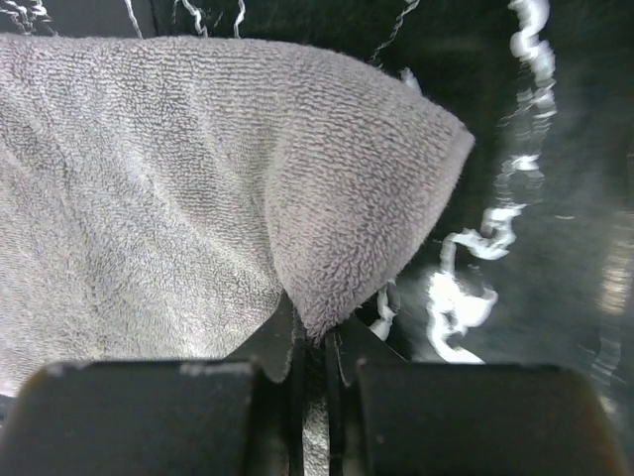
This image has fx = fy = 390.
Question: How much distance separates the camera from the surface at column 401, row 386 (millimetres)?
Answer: I'd estimate 37 millimetres.

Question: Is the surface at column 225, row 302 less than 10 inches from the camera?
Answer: Yep.

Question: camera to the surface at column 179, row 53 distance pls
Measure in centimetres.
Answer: Its depth is about 12.0 centimetres.

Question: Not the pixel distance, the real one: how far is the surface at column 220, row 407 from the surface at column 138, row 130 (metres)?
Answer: Roughly 0.124 metres.

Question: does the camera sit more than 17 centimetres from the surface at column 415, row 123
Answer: Nope.

